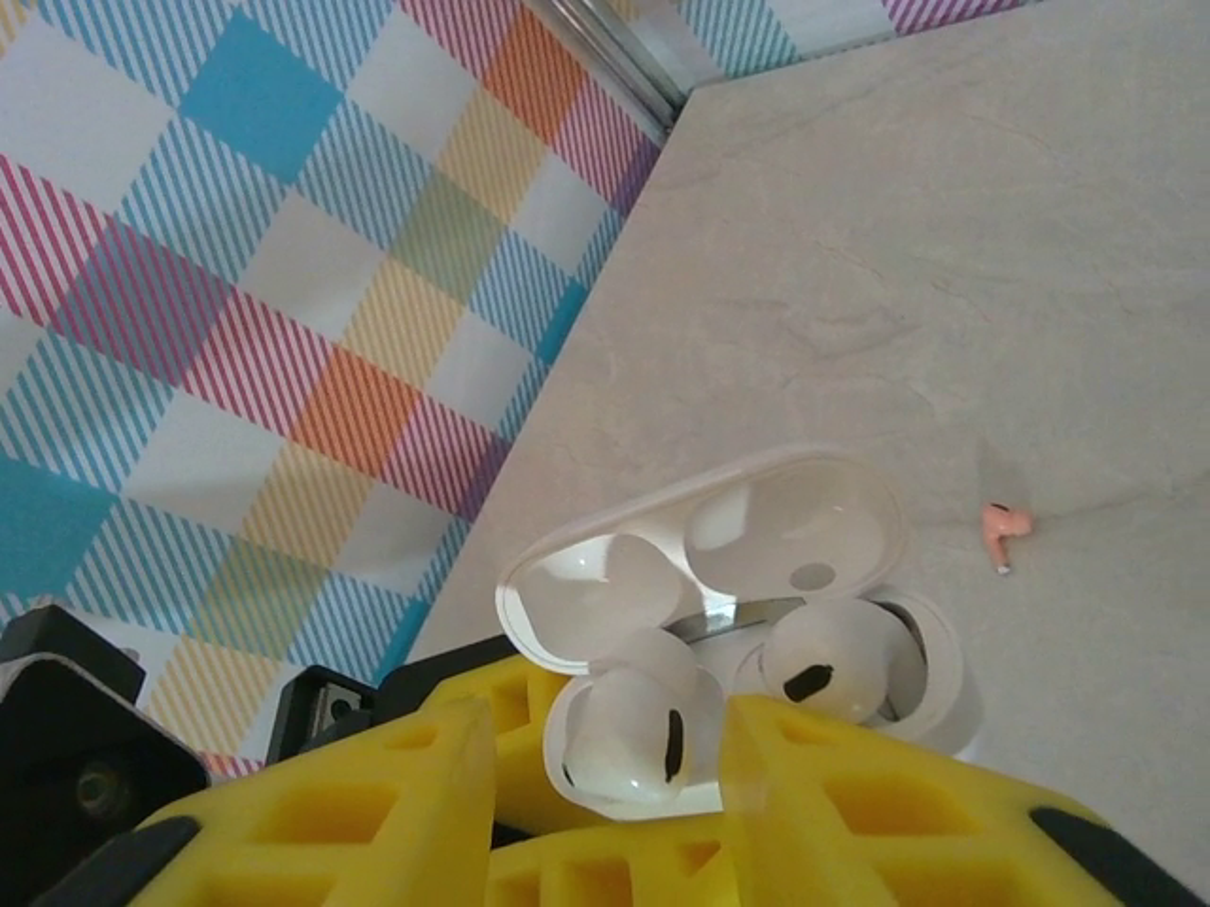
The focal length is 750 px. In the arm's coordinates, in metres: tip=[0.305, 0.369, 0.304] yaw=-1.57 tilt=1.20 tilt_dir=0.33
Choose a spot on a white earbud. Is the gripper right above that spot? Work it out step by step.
White earbud: pixel (628, 735)
Where the gripper would land: (608, 736)
Offset right in the image ≈ 0.003 m
Offset up in the image ≈ 0.000 m
Image right, in the arm's axes = (cos(yaw), sin(yaw)) = (cos(-1.57), sin(-1.57)) = (0.001, -1.000)
Image up, in the arm's axes = (-sin(yaw), cos(yaw)) = (1.000, 0.001)
Move = offset right × image right + offset up × image up = 0.003 × (0.001, -1.000) + 0.000 × (1.000, 0.001) = (0.000, -0.003) m
Goal = tip + move = (0.305, 0.369) + (0.000, -0.003) = (0.305, 0.366) m
Distance to move = √(0.000² + (-0.003)²) = 0.003 m
Lined up (within 0.02 m)? 0.003 < 0.02, so yes
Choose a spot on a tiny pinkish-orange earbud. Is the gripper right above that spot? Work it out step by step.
Tiny pinkish-orange earbud: pixel (1002, 520)
Where the gripper would land: (608, 736)
Offset right in the image ≈ 0.009 m
Offset up in the image ≈ 0.149 m
Image right, in the arm's axes = (cos(yaw), sin(yaw)) = (cos(-1.57), sin(-1.57)) = (0.001, -1.000)
Image up, in the arm's axes = (-sin(yaw), cos(yaw)) = (1.000, 0.001)
Move = offset right × image right + offset up × image up = 0.009 × (0.001, -1.000) + 0.149 × (1.000, 0.001) = (0.149, -0.009) m
Goal = tip + move = (0.305, 0.369) + (0.149, -0.009) = (0.454, 0.360) m
Distance to move = √(0.149² + (-0.009)²) = 0.149 m
Lined up (within 0.02 m)? 0.149 ≥ 0.02, so no
